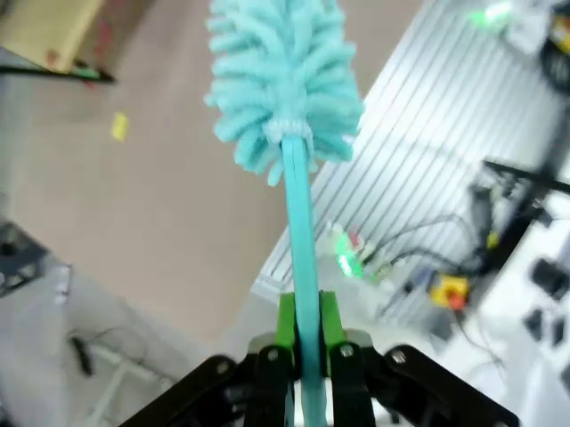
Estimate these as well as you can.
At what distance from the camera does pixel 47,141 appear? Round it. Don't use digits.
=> fifty-one centimetres
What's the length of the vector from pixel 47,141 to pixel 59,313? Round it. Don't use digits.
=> one hundred seventy-five centimetres
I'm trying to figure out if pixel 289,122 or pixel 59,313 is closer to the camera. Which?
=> pixel 289,122
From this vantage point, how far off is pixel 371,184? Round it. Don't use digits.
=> sixty-eight centimetres
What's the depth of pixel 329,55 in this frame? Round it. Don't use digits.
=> thirteen centimetres
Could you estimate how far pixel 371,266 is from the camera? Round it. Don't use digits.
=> sixty-eight centimetres
